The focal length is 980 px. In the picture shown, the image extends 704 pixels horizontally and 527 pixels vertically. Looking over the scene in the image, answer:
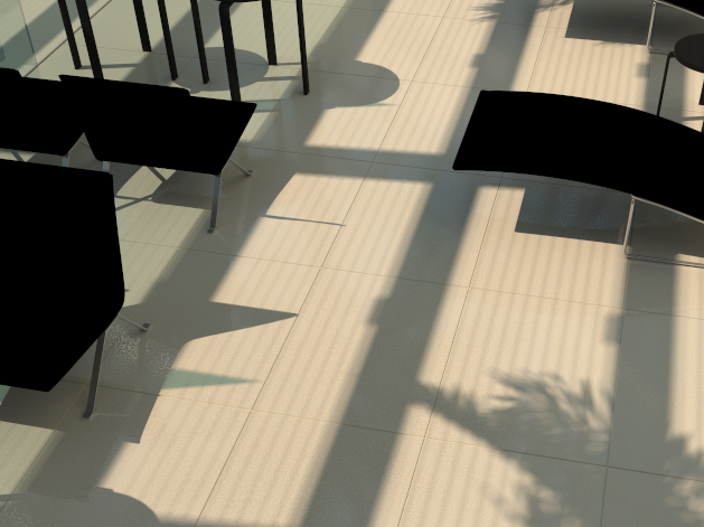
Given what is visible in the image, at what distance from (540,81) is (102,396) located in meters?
4.01

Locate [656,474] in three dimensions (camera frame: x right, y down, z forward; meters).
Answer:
(1.33, 0.91, 4.09)

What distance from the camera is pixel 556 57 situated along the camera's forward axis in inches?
292

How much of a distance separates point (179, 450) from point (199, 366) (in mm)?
556

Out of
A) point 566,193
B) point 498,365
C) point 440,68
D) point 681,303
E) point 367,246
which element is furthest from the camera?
point 440,68

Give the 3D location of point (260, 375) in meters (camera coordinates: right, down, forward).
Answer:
(-0.44, 0.54, 4.72)

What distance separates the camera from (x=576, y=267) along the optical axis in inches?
209

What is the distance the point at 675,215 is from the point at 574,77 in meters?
1.80

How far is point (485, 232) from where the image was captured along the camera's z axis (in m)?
5.63

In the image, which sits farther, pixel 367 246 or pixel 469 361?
pixel 367 246

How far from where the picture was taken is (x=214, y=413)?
4.52m

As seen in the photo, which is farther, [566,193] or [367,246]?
[566,193]

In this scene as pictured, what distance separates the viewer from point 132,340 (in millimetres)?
4969

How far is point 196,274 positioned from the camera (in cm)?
539

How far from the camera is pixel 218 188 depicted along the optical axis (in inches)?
226

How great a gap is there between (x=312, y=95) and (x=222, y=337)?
2.59m

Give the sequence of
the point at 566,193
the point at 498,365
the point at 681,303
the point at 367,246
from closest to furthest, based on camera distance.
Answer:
the point at 498,365 → the point at 681,303 → the point at 367,246 → the point at 566,193

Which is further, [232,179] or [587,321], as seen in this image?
[232,179]

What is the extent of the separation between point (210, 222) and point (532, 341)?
2016 mm

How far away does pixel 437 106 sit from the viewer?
22.5 ft

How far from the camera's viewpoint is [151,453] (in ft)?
14.2

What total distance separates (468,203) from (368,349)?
1434 mm

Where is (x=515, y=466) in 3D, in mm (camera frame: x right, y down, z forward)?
(713, 882, 4164)
